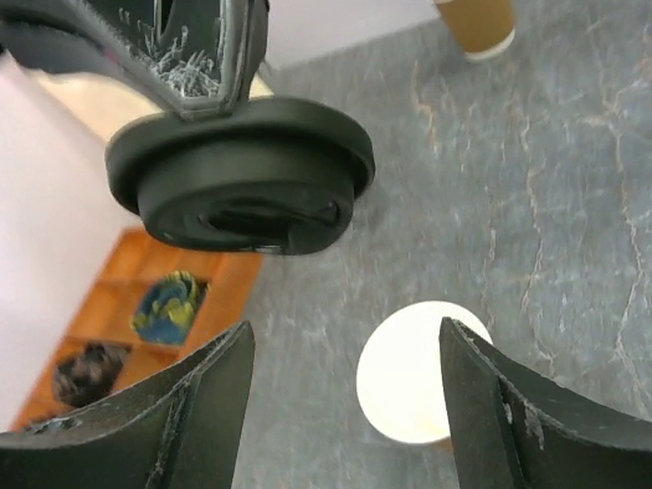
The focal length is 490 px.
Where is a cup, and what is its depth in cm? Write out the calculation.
Pixel: (475, 6)
Edge pixels: (447, 24), (511, 5)
Size in the image = sqrt((511 - 447)^2 + (24 - 5)^2) = 67 px
Real size ≈ 7.1 cm
Depth = focal length * real size / size in the image = 490 * 7.1 / 67 = 51.9 cm
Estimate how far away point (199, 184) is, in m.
0.134
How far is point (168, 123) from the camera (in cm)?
12.9
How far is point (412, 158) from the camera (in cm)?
53.7
